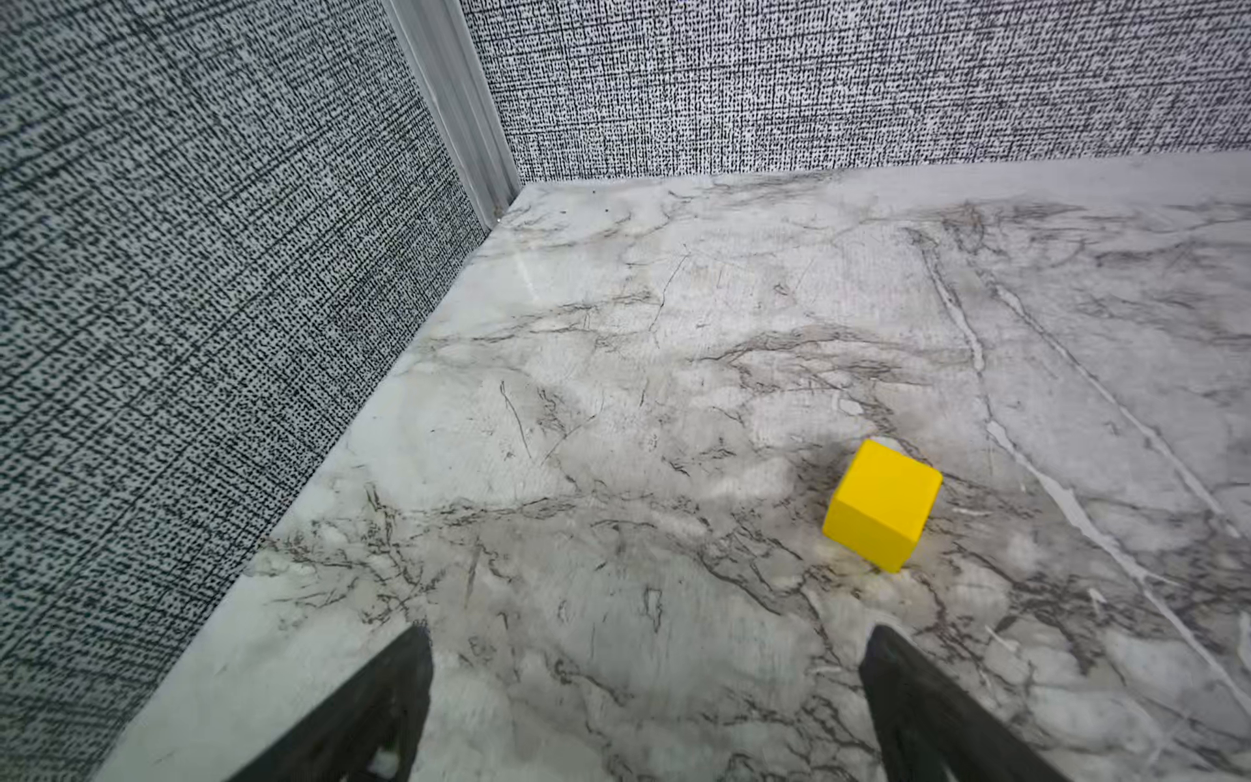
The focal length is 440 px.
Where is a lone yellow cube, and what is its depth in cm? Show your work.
Position in the image: (879, 504)
Edges: (857, 554), (907, 456)
Apparent size = √((907 - 857)² + (554 - 456)²) = 110 px
Physical size ≈ 3.9 cm
Depth = focal length · physical size / apparent size = 440 · 3.9 / 110 = 15.6 cm
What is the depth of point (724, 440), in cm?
21.2
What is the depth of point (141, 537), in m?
0.217
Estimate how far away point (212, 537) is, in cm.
24.5
